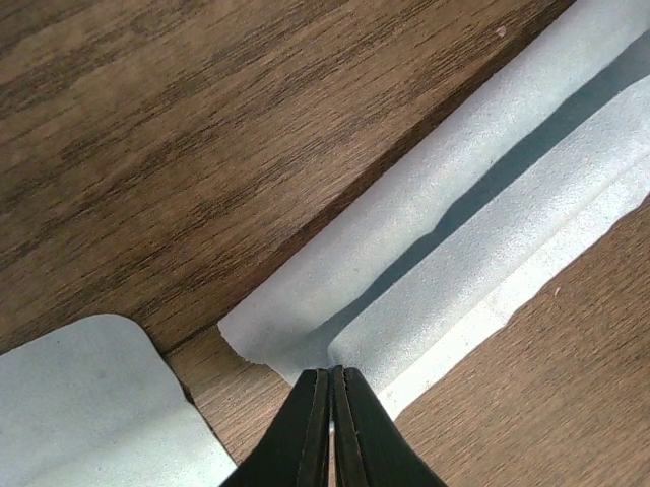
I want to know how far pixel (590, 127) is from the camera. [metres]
Around 0.096 m.

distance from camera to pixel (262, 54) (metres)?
Around 0.084 m.

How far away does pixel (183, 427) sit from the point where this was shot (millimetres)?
Around 103 mm.

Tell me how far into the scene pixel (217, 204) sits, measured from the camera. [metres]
Around 0.090 m.

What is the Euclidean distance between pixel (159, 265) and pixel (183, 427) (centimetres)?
Around 4.5 cm.

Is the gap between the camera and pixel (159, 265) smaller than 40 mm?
No.

